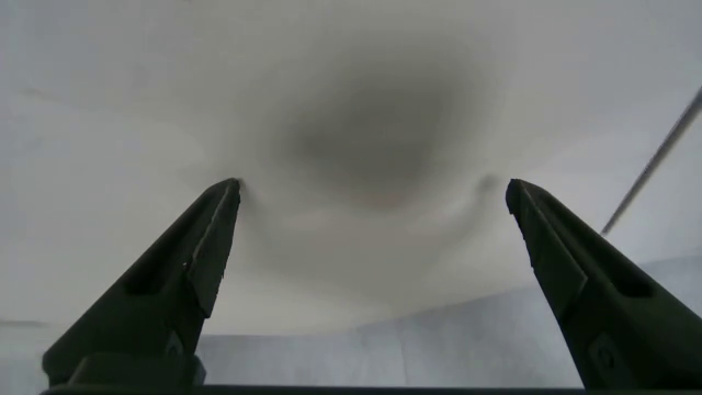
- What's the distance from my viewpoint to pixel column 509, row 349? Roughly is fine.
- 56 cm
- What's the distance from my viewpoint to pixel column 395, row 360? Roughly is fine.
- 63 cm
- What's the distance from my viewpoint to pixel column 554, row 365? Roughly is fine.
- 53 cm
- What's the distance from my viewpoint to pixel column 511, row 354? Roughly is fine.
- 56 cm
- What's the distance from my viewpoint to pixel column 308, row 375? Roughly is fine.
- 69 cm
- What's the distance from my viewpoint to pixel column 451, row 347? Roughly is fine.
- 60 cm
